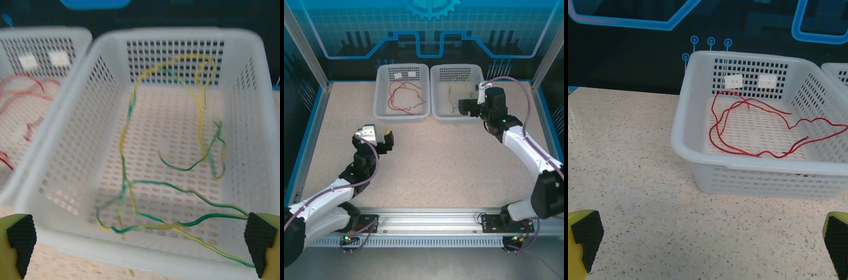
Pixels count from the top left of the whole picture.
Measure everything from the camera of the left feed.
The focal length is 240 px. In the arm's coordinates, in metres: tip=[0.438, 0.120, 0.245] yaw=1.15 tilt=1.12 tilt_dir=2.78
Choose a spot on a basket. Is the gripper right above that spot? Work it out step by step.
Basket: pixel (63, 172)
Going straight down, the gripper lands at: (158, 272)
Offset right in the image ≈ -0.120 m
Offset up in the image ≈ 0.126 m
Image right, in the arm's axes = (cos(yaw), sin(yaw)) = (cos(1.15), sin(1.15)) = (0.408, 0.913)
Image up, in the arm's axes = (-sin(yaw), cos(yaw)) = (-0.913, 0.408)
Move = offset right · image right + offset up · image up = -0.120 · (0.408, 0.913) + 0.126 · (-0.913, 0.408) = (-0.164, -0.058) m
Goal = tip + move = (0.438, 0.120) + (-0.164, -0.058) = (0.274, 0.062) m
Distance to move = √((-0.164)² + (-0.058)²) = 0.174 m
Lined up (within 0.02 m)? 0.174 ≥ 0.02, so no
